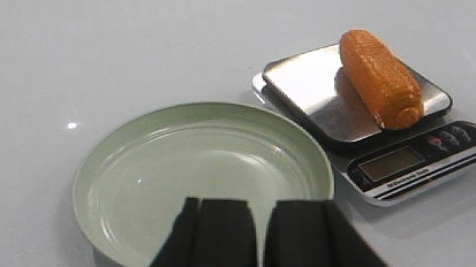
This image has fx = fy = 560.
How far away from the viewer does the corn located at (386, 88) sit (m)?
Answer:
Estimated at 0.458 metres.
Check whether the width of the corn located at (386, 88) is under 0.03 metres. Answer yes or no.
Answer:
no
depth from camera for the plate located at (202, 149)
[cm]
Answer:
It's 49.5 centimetres away.
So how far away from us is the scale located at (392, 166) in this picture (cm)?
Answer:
About 45.9 centimetres from the camera.
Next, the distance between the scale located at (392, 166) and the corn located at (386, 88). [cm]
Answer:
Around 6.4 centimetres, point to point.
